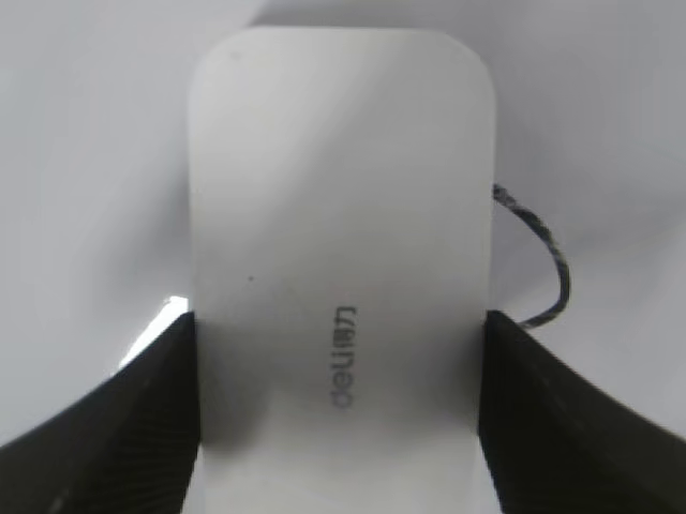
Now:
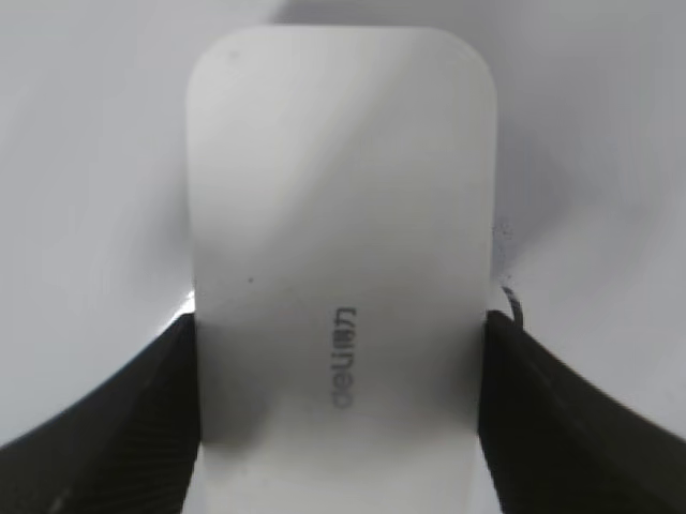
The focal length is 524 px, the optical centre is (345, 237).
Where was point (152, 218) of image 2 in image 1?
[152, 169]
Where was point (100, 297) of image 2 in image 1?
[94, 258]
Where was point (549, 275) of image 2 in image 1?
[595, 234]
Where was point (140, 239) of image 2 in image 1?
[139, 193]
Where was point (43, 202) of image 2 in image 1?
[27, 150]
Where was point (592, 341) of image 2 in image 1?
[640, 307]
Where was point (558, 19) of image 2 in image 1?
out of view
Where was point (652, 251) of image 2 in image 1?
out of view
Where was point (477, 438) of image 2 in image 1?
on the gripper
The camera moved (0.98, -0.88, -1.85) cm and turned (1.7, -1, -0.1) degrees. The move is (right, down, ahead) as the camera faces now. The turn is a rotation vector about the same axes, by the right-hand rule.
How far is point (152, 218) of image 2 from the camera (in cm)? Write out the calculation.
Match in image 1: (152, 169)
Lens distortion: small
Corrected for the turn = (152, 169) rotated by (-1.7, 1, 0.1) degrees = (163, 185)
Disparity in y = 185 − 218 = -33 px
Pixels from centre = 185 − 237 = -52 px
Depth = (focal length × move down − pixels from centre × move ahead) ÷ disparity = (524 × (-0.88) − (-52) × (-1.85)) ÷ (-33) = (-461.12 − 96.2) ÷ (-33) = -557.32 ÷ (-33) = 16.9 cm
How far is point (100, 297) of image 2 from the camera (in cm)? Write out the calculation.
Match in image 1: (94, 258)
Lens distortion: small
Corrected for the turn = (94, 258) rotated by (-1.7, 1, 0.1) degrees = (105, 273)
Disparity in y = 273 − 297 = -24 px
Pixels from centre = 273 − 237 = 36 px
Depth = (focal length × move down − pixels from centre × move ahead) ÷ disparity = (524 × (-0.88) − 36 × (-1.85)) ÷ (-24) = (-461.12 − (-66.6)) ÷ (-24) = -394.52 ÷ (-24) = 16.4 cm
